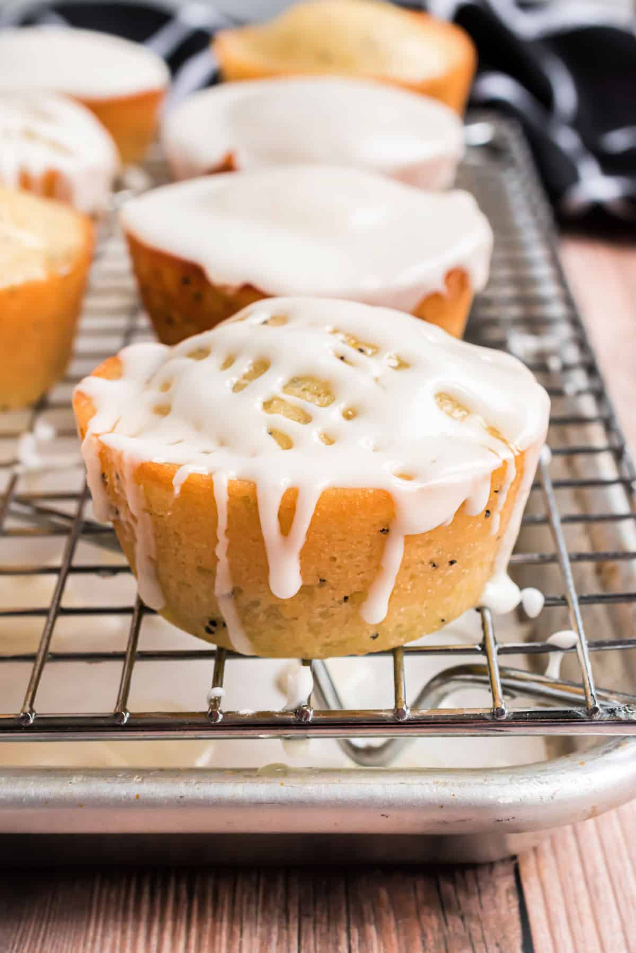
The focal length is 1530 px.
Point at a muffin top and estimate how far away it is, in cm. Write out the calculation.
Position in the image: (325, 420)
Opposite edges: (81, 394), (542, 432)
Size in pixels = √((542 − 81)² + (432 − 394)²) = 463 px
True size ≈ 7.7 cm
Distance = focal length × true size / size in pixels = 1530 × 7.7 / 463 = 25.4 cm
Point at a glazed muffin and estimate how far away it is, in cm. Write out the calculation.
Position in the image: (315, 474)
Opposite edges: (90, 470), (532, 477)
Size in pixels = √((532 − 90)² + (477 − 470)²) = 442 px
True size ≈ 7.3 cm
Distance = focal length × true size / size in pixels = 1530 × 7.3 / 442 = 25.3 cm
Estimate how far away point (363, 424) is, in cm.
24.8
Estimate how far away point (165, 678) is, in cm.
27.5
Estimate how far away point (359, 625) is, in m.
0.254
